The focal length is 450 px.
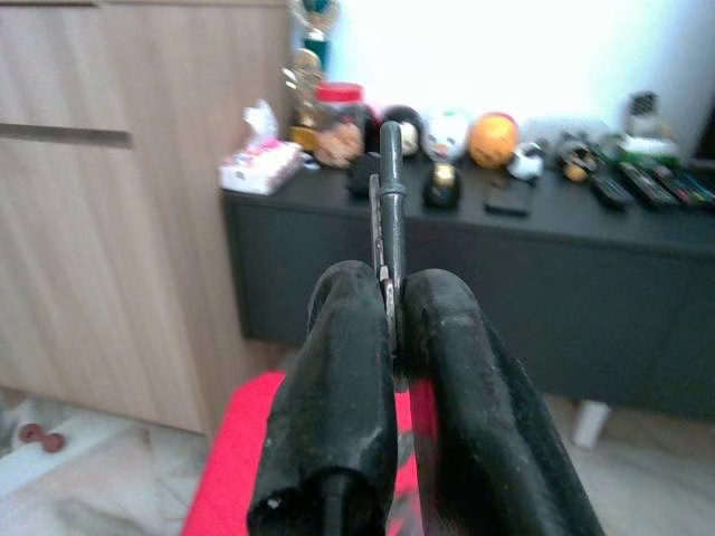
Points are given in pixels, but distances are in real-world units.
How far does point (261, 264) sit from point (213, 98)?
0.30 meters

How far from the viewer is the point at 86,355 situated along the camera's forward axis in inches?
34.33

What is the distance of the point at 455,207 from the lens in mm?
774

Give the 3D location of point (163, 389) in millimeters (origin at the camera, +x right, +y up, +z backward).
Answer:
(-364, -250, -863)

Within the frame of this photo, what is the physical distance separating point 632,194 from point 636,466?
1.872ft

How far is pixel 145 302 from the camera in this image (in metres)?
0.75

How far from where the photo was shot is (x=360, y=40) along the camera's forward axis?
0.99 meters

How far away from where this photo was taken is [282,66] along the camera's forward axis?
978 millimetres

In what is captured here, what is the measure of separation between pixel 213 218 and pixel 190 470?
0.54m

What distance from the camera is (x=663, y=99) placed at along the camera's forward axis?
915mm

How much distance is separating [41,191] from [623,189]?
38.46 inches

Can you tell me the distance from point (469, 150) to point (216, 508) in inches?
32.16

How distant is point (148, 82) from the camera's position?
1.976ft

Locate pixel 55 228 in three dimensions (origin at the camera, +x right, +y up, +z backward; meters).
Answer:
(-0.476, 0.049, -0.719)

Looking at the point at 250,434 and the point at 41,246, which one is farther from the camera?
the point at 41,246

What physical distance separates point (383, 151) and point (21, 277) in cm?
91.2

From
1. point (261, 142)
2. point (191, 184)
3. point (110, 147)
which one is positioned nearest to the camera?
point (110, 147)

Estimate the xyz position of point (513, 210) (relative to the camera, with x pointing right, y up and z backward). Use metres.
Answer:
(0.268, 0.082, -0.755)

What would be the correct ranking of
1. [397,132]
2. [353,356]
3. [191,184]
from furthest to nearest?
[191,184] > [397,132] > [353,356]

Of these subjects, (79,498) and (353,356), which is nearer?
(353,356)

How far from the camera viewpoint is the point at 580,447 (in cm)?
97.5

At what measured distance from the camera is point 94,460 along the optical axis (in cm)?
94.7

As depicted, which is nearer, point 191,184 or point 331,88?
point 191,184
